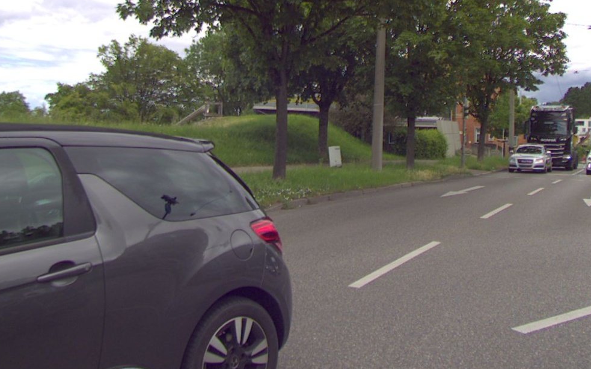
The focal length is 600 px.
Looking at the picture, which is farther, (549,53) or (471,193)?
(549,53)

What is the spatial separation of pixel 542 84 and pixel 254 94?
17.7 meters

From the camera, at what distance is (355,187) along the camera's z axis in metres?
15.2

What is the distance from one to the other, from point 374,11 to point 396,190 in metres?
4.84

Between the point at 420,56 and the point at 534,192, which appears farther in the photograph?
the point at 420,56

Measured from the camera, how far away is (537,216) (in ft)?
36.6

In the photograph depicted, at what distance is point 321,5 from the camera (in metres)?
15.0

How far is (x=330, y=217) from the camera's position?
34.1ft

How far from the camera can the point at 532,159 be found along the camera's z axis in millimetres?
30010

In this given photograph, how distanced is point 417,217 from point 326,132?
2458cm

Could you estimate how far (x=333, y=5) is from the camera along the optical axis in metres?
14.3

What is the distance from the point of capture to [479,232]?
30.1 feet

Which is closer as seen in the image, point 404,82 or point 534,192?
point 534,192

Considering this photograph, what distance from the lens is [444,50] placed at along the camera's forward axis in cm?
1974

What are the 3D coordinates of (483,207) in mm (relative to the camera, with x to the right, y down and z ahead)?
(3762, 424, 12343)

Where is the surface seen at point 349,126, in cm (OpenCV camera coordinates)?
(389, -406, 4308)

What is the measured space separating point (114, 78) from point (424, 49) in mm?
56817

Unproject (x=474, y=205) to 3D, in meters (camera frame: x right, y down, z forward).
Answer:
(3.71, 0.41, 12.79)

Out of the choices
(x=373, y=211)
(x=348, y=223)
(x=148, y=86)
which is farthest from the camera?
(x=148, y=86)

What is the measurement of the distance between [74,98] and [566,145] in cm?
5412

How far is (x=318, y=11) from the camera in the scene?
14.4 metres

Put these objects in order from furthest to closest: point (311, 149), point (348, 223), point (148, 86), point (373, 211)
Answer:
point (148, 86) → point (311, 149) → point (373, 211) → point (348, 223)

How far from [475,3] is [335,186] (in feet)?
31.4
